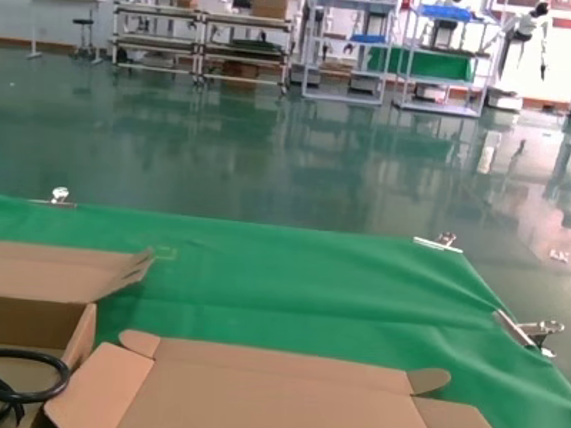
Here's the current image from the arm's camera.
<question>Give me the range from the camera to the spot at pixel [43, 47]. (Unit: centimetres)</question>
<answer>It's roughly 667.3 centimetres from the lens.</answer>
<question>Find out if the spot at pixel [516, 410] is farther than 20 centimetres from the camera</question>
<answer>Yes.</answer>
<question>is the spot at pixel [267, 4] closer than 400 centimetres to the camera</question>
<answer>No.</answer>
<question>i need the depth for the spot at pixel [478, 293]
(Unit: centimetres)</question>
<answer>I'd say 75.0 centimetres.</answer>
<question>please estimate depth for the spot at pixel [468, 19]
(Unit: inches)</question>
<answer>It's about 251.5 inches away.</answer>
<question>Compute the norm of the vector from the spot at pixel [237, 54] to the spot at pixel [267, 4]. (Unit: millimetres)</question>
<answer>About 660 millimetres, straight-line.</answer>
